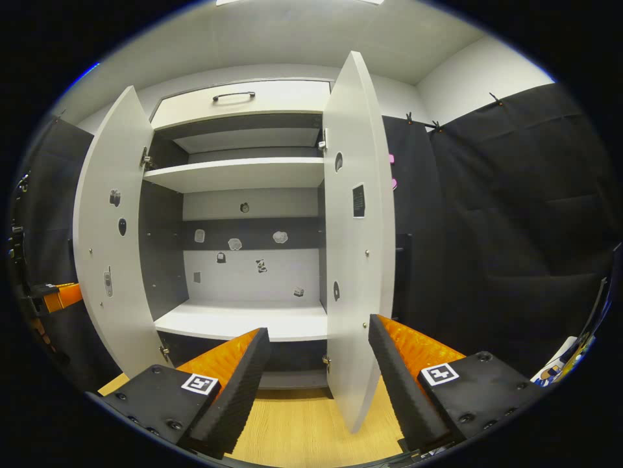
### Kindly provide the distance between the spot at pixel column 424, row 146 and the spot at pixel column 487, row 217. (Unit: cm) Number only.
36.8

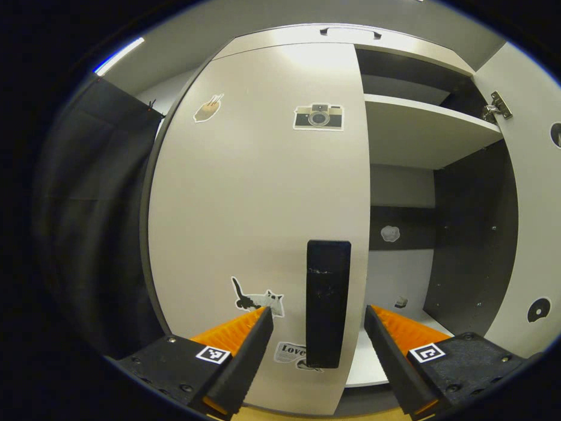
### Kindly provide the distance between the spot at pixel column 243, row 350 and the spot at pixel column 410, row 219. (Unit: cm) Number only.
26.8

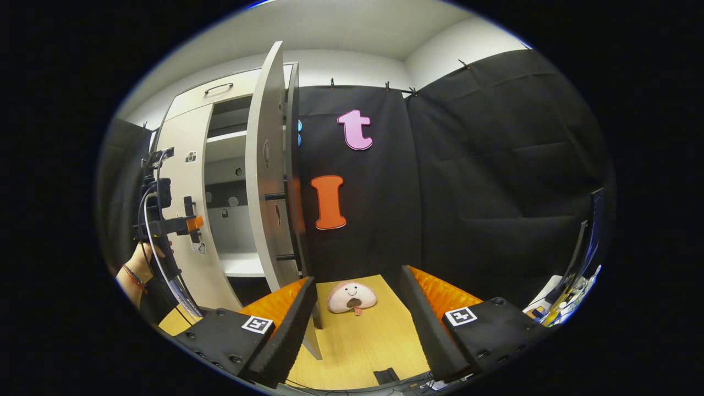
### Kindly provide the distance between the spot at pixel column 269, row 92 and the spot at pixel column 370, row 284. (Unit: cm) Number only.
62.3

